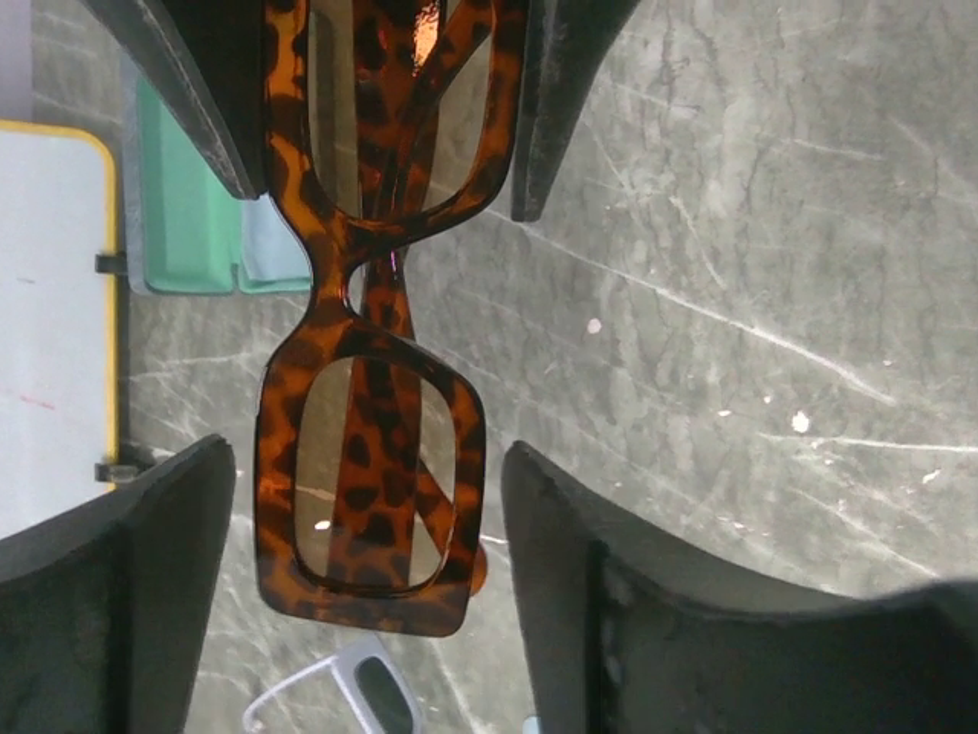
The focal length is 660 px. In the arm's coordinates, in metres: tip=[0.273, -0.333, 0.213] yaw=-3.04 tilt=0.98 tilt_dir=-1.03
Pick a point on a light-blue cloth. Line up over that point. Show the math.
Light-blue cloth: pixel (274, 260)
Where the gripper would land: (365, 448)
Error right in the image ≈ -0.193 m
Error up in the image ≈ 0.075 m
Image right, in the arm's axes = (cos(yaw), sin(yaw)) = (cos(-3.04), sin(-3.04)) = (-0.995, -0.101)
Image up, in the arm's axes = (-sin(yaw), cos(yaw)) = (0.101, -0.995)
Move = error right × image right + error up × image up = -0.193 × (-0.995, -0.101) + 0.075 × (0.101, -0.995) = (0.200, -0.055) m
Goal = tip + move = (0.273, -0.333) + (0.200, -0.055) = (0.473, -0.388) m
Length of the move = √(0.200² + (-0.055)²) = 0.207 m
Lined up before the move (within 0.02 m)? 0.207 ≥ 0.02, so no
